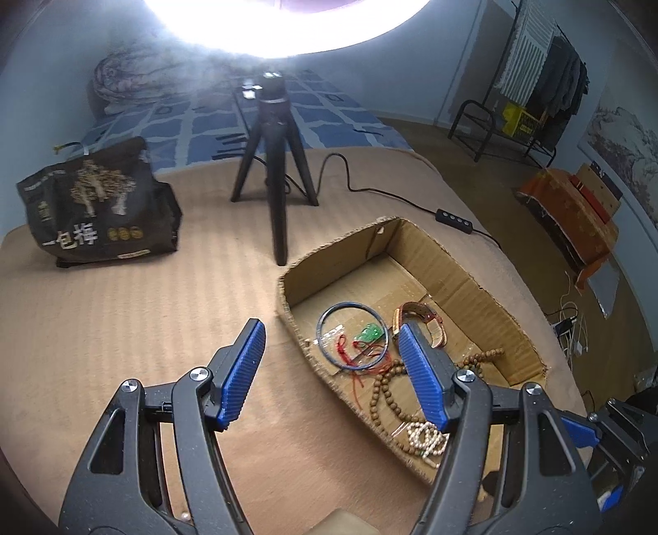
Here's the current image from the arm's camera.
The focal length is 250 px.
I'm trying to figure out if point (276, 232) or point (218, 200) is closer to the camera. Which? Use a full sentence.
Comparing point (276, 232) and point (218, 200), the smaller distance from the camera belongs to point (276, 232).
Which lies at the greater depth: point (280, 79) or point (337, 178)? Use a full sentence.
Between point (280, 79) and point (337, 178), the one lying at greater depth is point (337, 178).
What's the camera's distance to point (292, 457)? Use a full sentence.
The camera sees point (292, 457) at a depth of 16.2 centimetres.
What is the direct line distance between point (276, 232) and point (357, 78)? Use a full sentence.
The 3D distance between point (276, 232) and point (357, 78) comes to 152.7 centimetres.
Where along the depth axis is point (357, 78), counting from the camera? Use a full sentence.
Point (357, 78) has a depth from the camera of 129.5 centimetres.
